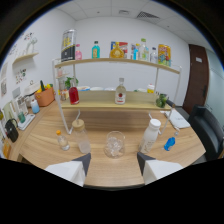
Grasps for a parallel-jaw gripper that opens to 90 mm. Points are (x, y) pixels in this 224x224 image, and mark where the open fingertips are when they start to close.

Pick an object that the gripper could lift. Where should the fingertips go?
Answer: [[103, 143], [127, 144]]

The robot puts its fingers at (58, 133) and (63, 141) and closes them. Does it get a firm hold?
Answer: Yes

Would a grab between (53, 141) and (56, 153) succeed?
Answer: No

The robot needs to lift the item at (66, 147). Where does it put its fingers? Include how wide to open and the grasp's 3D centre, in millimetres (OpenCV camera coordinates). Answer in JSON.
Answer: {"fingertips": [[55, 140], [66, 135]], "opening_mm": 49, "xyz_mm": [-199, 99, 288]}

